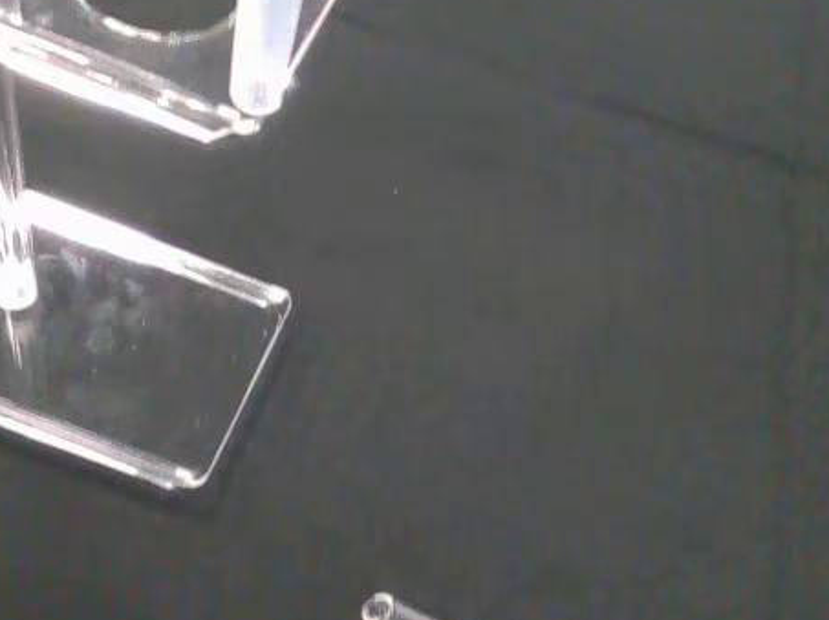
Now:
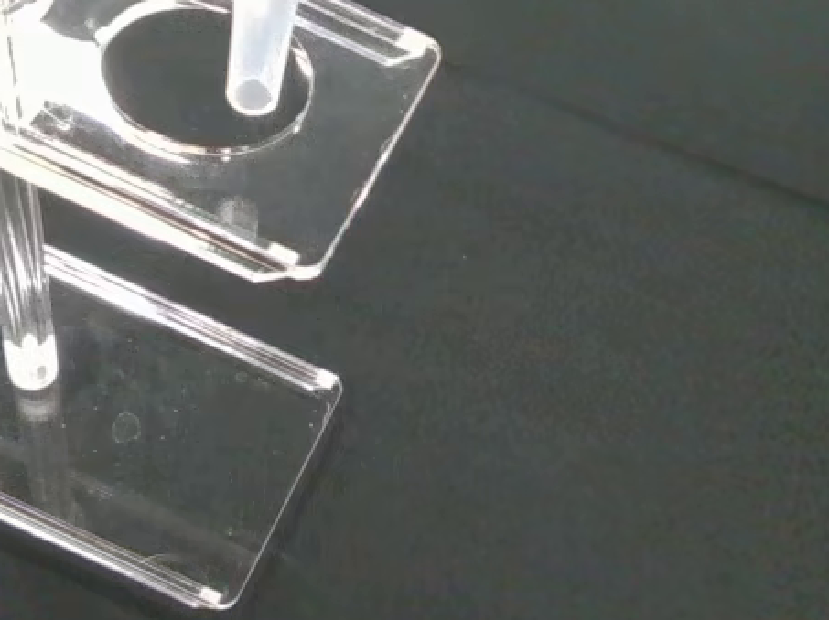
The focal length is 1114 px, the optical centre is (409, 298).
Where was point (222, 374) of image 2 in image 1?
[183, 294]
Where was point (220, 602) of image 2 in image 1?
[193, 479]
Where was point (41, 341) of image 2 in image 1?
[21, 260]
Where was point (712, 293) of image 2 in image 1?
[617, 215]
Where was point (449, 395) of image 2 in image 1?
[387, 307]
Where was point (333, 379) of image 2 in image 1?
[283, 294]
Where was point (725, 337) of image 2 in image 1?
[630, 251]
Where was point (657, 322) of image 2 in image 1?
[570, 241]
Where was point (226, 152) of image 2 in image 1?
[178, 38]
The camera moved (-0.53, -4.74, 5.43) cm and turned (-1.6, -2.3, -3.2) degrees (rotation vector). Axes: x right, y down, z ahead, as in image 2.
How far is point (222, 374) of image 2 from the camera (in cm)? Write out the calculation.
Match in image 1: (183, 294)
Lens distortion: small
Without the rotation = (183, 294) rotated by (1.6, 2.3, 3.2) degrees = (230, 252)
Parallax in y = 252 - 374 = -122 px
Pixels from centre = 252 - 298 = -46 px
Depth = (focal length * move down - pixels from centre * move ahead) / parallax = (1114 * (-4.74) - (-46) * 5.43) / (-122) = (-5280.36 - (-249.78)) / (-122) = -5030.58 / (-122) = 41.2 cm
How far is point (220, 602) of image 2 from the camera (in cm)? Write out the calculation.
Match in image 1: (193, 479)
Lens distortion: small
Without the rotation = (193, 479) rotated by (1.6, 2.3, 3.2) degrees = (231, 435)
Parallax in y = 435 - 602 = -167 px
Pixels from centre = 435 - 298 = 137 px
Depth = (focal length * move down - pixels from centre * move ahead) / parallax = (1114 * (-4.74) - 137 * 5.43) / (-167) = (-5280.36 - 743.91) / (-167) = -6024.27 / (-167) = 36.1 cm
